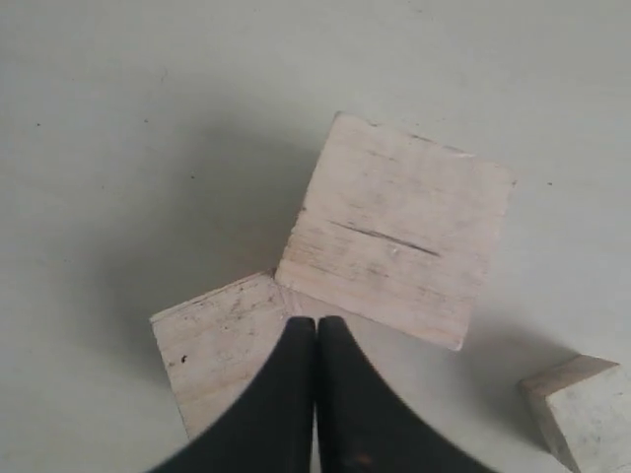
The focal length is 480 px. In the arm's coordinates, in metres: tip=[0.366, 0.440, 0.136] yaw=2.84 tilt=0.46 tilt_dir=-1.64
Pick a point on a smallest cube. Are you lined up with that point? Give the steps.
Smallest cube: pixel (579, 399)
Going straight down, the gripper lands at: (342, 301)
Gap right in the picture ≈ 0.108 m
Gap up in the picture ≈ -0.038 m
Picture right, in the arm's axes = (cos(yaw), sin(yaw)) = (cos(2.84), sin(2.84)) = (-0.955, 0.297)
Picture up, in the arm's axes = (-sin(yaw), cos(yaw)) = (-0.297, -0.955)
Move = gap right * picture right + gap up * picture up = 0.108 * (-0.955, 0.297) + (-0.038) * (-0.297, -0.955) = (-0.092, 0.068) m
Target = tip + move = (0.366, 0.440) + (-0.092, 0.068) = (0.274, 0.508) m
Length of the move = sqrt((-0.092)^2 + 0.068^2) = 0.114 m
Lined up (within 0.02 m)? 0.114 >= 0.02, so no
